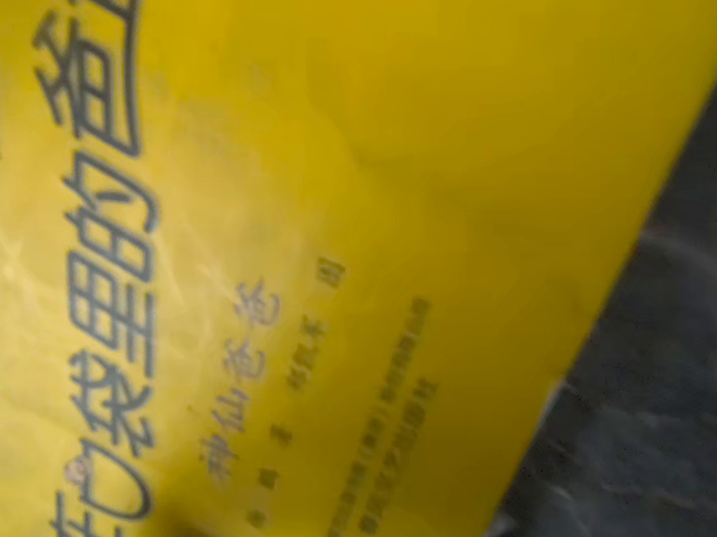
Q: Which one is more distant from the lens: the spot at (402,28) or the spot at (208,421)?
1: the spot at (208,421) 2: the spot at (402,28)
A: 1: the spot at (208,421)
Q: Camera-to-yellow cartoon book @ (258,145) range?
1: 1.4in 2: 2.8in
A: 2: 2.8in
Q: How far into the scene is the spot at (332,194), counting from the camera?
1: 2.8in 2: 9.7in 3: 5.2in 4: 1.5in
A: 1: 2.8in
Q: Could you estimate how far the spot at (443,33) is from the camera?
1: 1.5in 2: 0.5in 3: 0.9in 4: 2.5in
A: 4: 2.5in
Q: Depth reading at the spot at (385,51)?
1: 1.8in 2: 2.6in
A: 2: 2.6in
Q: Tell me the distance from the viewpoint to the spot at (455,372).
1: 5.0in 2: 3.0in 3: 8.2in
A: 2: 3.0in
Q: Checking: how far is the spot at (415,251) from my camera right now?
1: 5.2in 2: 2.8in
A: 2: 2.8in
